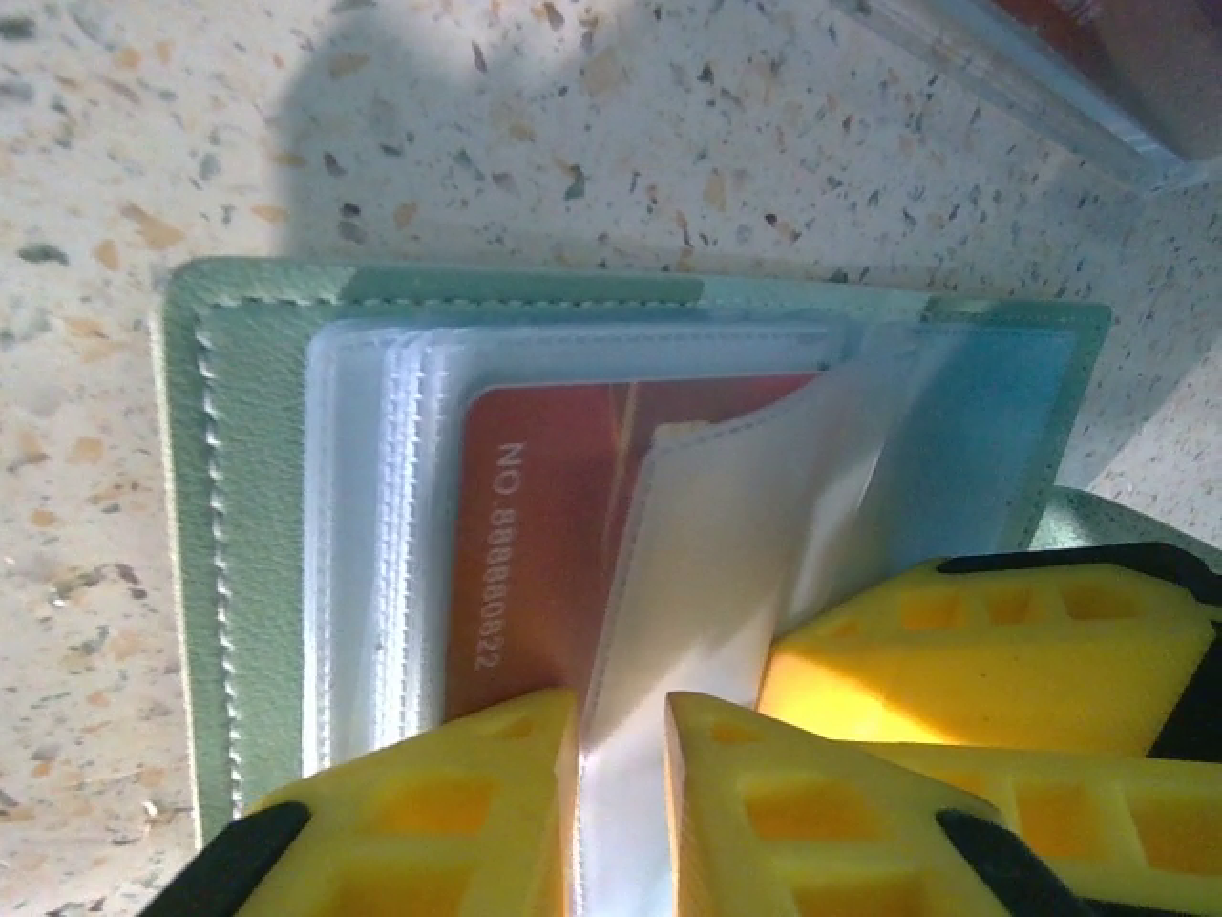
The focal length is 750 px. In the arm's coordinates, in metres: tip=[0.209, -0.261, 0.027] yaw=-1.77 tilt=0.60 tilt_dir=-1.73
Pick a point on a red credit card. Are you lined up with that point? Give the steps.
Red credit card: at (554, 535)
Where the gripper would land if lowered vertically: (596, 702)
Error right in the picture ~ -0.006 m
Error up in the picture ~ 0.028 m
Picture right, in the arm's axes = (cos(yaw), sin(yaw)) = (cos(-1.77), sin(-1.77)) = (-0.198, -0.980)
Picture up, in the arm's axes = (-sin(yaw), cos(yaw)) = (0.980, -0.198)
Move = error right * picture right + error up * picture up = -0.006 * (-0.198, -0.980) + 0.028 * (0.980, -0.198) = (0.029, 0.000) m
Target = tip + move = (0.209, -0.261) + (0.029, 0.000) = (0.238, -0.261) m
Distance to move = sqrt(0.029**2 + 0.000**2) = 0.029 m
Lined up (within 0.02 m)? 0.029 >= 0.02, so no
